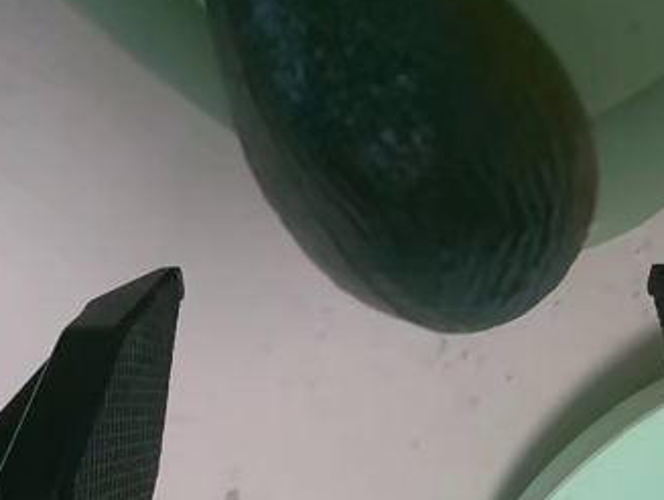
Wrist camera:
(1) I'd like to know the distance between the spot at pixel (x=494, y=214) and the avocado located at (x=394, y=165). (in centimeters)
Solution: Roughly 2.0 centimetres in a straight line.
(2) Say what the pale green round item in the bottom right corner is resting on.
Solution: the light-coloured surface
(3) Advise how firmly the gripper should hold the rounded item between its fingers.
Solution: gently, to avoid bruising it
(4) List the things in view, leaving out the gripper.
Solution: dark green avocado, pale green dishes, light-coloured surface
